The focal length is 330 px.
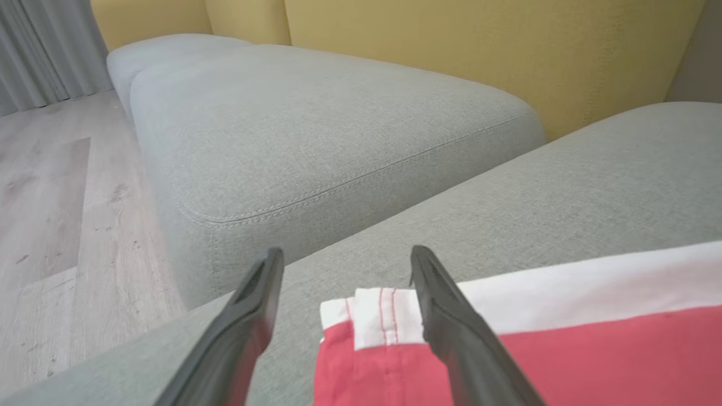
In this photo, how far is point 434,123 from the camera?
44.4 cm

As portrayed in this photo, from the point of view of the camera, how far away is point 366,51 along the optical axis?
3.064 feet

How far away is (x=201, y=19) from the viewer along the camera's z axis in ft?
6.912

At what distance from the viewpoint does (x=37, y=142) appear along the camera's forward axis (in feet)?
5.389

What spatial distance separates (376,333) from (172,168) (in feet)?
1.249

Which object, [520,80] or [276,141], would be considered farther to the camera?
[520,80]

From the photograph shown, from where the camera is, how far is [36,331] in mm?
614

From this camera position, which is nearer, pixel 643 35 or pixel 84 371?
pixel 84 371

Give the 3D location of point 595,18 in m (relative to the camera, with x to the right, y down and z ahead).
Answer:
(0.336, -0.265, 0.494)

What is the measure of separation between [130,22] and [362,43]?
1.887 m

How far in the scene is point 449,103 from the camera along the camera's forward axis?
19.13 inches

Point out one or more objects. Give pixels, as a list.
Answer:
- garment (378, 310)

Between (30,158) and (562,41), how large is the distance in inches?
82.83

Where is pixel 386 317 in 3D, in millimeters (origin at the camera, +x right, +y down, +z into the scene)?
(11, 49, 139)

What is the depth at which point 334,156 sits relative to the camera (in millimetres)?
378

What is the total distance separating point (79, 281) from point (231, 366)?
94.4 cm

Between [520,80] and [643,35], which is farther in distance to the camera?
[520,80]

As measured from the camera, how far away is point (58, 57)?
237.8 cm
